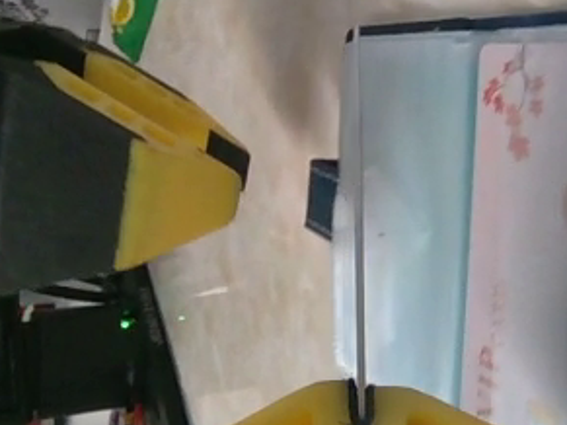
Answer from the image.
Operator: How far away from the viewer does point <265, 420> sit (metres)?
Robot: ~0.082 metres
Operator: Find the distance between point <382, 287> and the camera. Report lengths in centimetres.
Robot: ~20.3 centimetres
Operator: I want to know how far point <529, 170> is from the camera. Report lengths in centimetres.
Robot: ~14.7 centimetres
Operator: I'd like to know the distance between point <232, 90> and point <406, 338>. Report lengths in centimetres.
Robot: ~17.7 centimetres
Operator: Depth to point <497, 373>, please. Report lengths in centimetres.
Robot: ~16.1 centimetres
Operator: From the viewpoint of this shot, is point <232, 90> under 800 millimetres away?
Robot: yes
